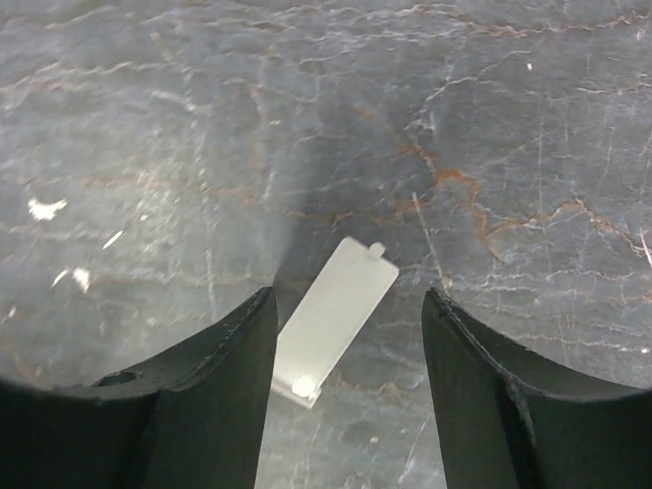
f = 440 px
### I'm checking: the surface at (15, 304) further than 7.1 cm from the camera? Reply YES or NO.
YES

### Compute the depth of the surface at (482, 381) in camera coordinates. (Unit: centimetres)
around 7.7 cm

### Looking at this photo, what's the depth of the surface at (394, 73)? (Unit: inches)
around 5.6 in

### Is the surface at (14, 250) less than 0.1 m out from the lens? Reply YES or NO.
NO

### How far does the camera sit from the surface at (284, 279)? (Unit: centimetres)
around 15.6 cm

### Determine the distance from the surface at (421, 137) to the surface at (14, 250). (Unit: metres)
around 0.140 m

